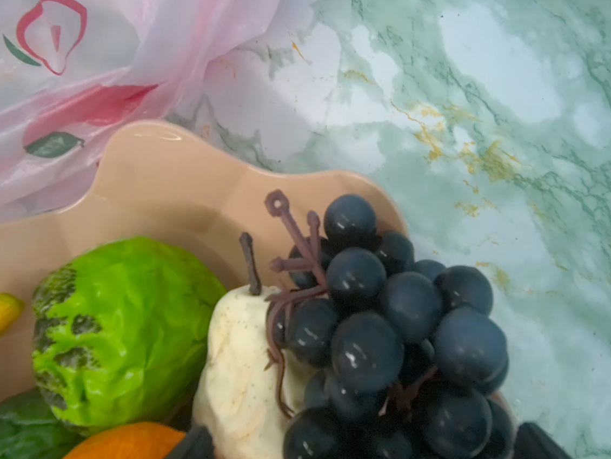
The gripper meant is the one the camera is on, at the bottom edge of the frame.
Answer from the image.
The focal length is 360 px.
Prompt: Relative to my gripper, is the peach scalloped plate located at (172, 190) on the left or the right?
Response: Left, as far as I can tell.

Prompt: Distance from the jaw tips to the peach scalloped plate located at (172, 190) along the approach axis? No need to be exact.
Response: 9 cm in the pointing direction.

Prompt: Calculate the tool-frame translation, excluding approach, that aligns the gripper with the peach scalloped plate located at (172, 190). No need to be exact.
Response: Move 8 cm left and 3 cm up.

